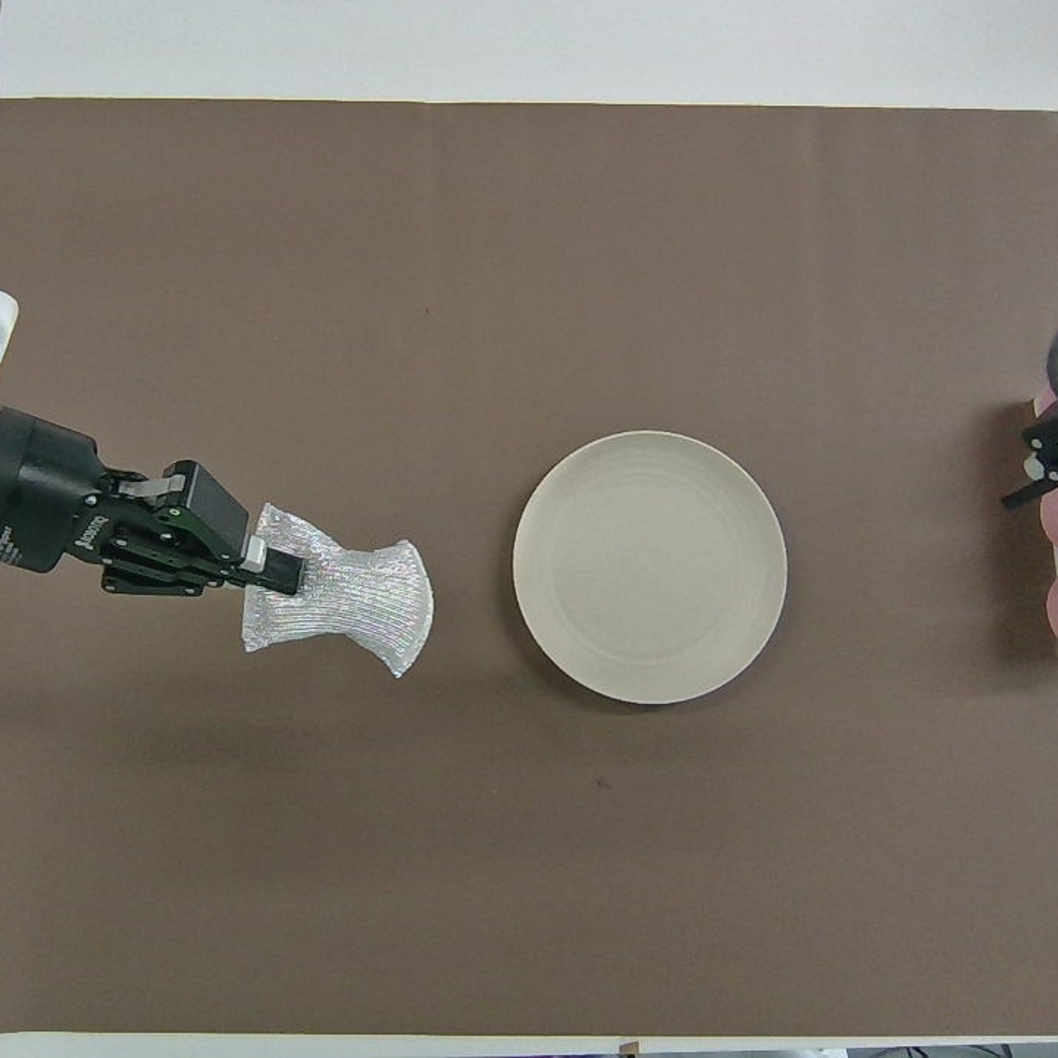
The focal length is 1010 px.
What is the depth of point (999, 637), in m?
0.85
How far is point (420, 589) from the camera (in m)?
0.59
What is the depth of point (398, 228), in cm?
88.8
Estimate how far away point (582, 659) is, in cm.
83.9
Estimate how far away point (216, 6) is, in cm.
91.5
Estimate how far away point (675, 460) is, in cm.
85.1
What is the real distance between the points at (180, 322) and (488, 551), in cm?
33.5
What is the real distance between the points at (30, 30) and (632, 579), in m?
0.73
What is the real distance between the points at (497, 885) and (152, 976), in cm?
28.9
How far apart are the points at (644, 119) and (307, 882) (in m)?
0.72
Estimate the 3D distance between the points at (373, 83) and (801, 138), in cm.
38.5
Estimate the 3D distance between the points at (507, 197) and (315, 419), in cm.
26.1
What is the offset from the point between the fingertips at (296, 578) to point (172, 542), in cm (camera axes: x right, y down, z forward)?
-5.8, -2.1, -4.9
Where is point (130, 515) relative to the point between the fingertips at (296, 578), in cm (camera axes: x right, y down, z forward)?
-7.4, -3.5, -7.1
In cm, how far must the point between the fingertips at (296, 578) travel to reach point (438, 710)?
31.2
